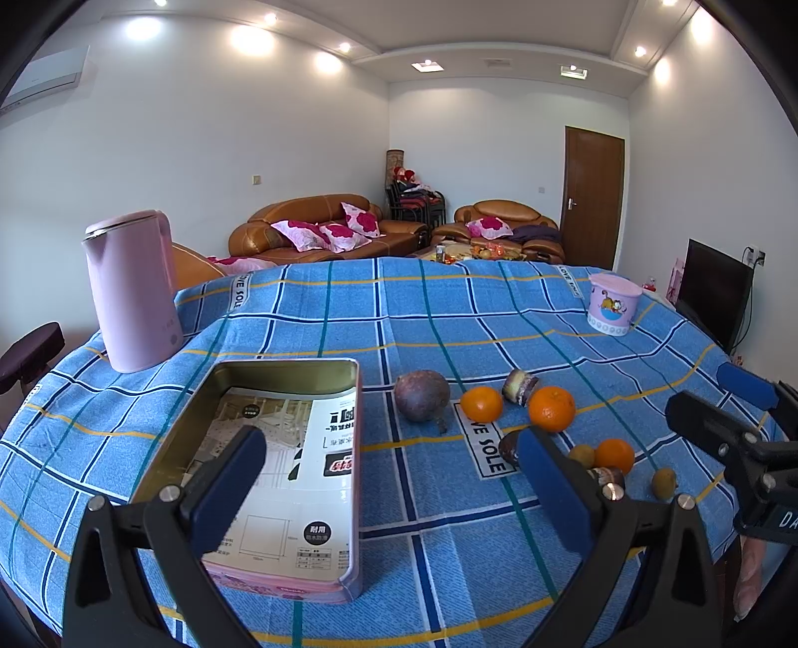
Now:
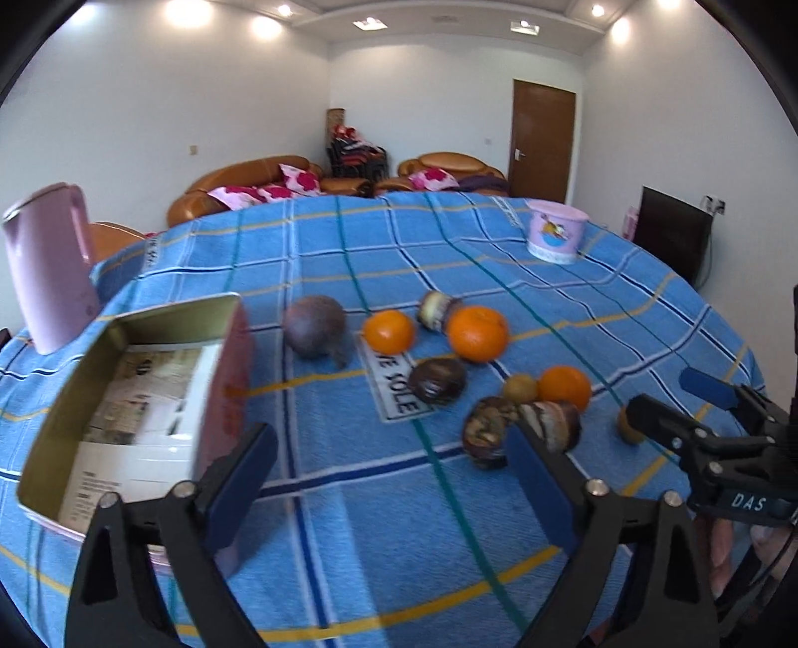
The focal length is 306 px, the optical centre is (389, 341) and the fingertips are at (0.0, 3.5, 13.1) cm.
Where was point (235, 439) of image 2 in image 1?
[362, 489]
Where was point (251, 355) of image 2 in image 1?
[362, 414]
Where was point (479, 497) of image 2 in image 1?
[549, 537]
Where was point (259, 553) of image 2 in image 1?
[383, 578]
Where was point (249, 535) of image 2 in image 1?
[373, 565]
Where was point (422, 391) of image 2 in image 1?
[511, 456]
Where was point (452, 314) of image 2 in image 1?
[532, 391]
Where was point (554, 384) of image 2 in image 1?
[607, 453]
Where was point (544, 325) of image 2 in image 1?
[601, 399]
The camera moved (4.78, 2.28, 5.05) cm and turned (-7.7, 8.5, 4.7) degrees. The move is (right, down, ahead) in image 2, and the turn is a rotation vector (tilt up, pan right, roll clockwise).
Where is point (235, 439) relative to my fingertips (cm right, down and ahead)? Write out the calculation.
Same point in image 1: (362, 489)
Lens distortion: too large to triangulate
Estimated depth ≈ 15.4 cm
Right of the camera ≈ -8.9 cm
Down from the camera ≈ 5.7 cm
Offset = (right, down, depth) − fingertips = (-8.9, 5.7, 15.4) − (0.0, 3.5, 13.1) = (-8.9, 2.2, 2.3) cm
Would the fingertips close on that exact spot? no
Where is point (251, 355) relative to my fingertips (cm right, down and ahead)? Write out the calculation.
Same point in image 1: (362, 414)
Lens distortion: too large to triangulate
Estimated depth ≈ 22.1 cm
Right of the camera ≈ -10.8 cm
Down from the camera ≈ 1.1 cm
Offset = (right, down, depth) − fingertips = (-10.8, 1.1, 22.1) − (0.0, 3.5, 13.1) = (-10.8, -2.4, 9.0) cm
Would the fingertips close on that exact spot? no
